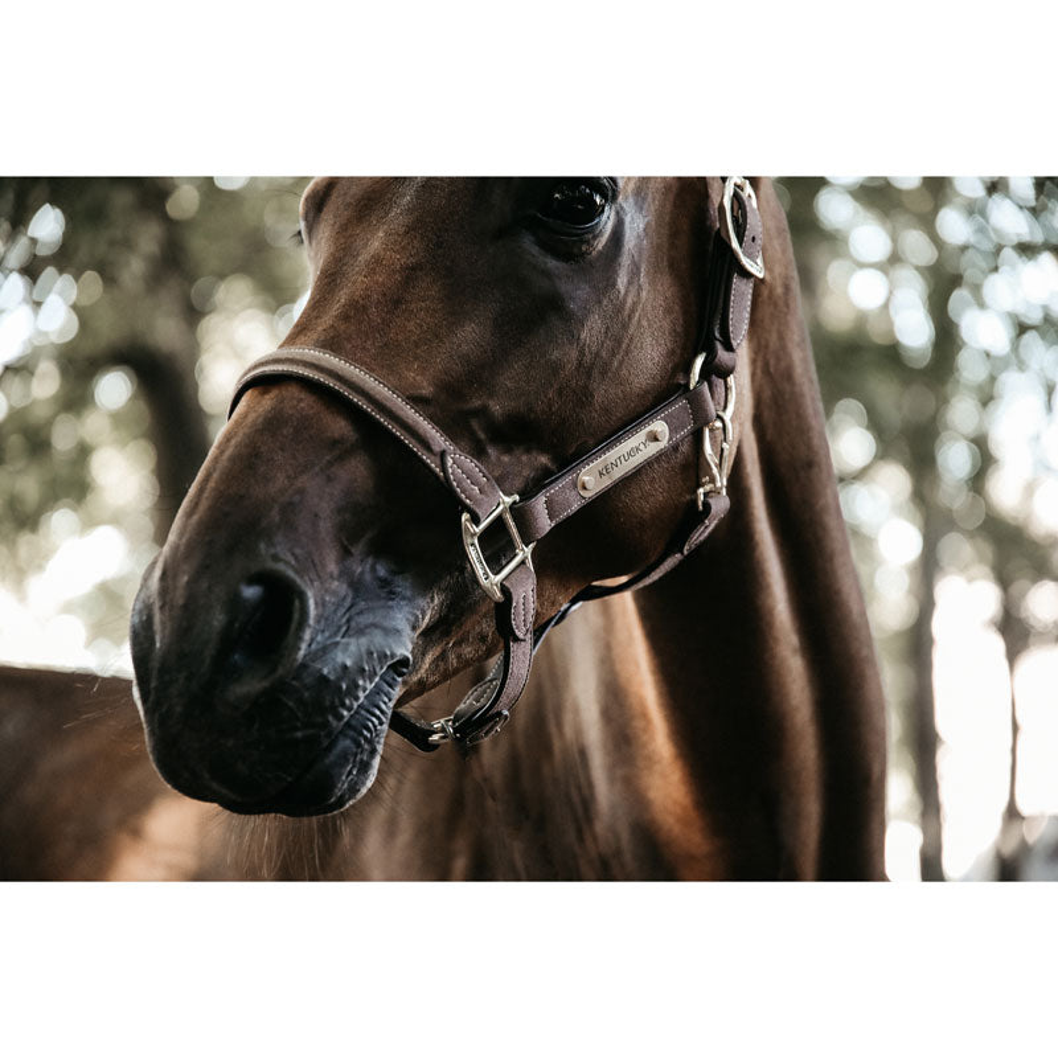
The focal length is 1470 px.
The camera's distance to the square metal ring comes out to 783 mm.
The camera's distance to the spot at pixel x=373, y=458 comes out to 767 mm.
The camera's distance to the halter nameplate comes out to 841 mm.
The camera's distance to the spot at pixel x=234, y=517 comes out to 723 mm.
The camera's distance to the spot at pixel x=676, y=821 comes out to 1021 mm.
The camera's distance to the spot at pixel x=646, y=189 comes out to 875 mm.
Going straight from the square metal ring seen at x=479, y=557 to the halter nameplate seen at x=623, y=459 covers 113 mm.
